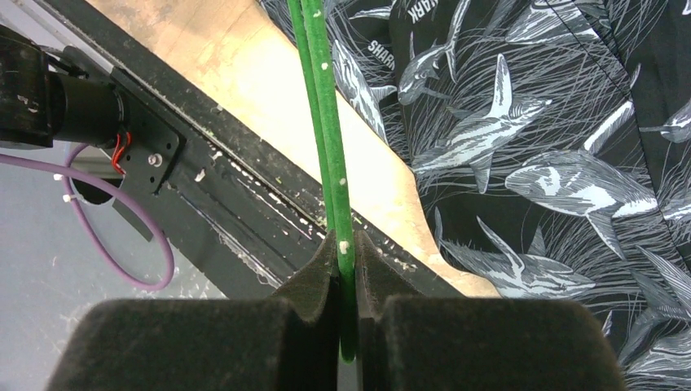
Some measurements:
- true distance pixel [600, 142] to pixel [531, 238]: 6 cm
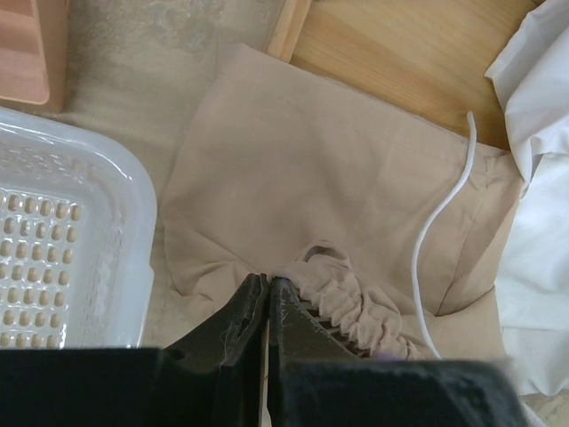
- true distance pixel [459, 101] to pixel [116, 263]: 34 cm
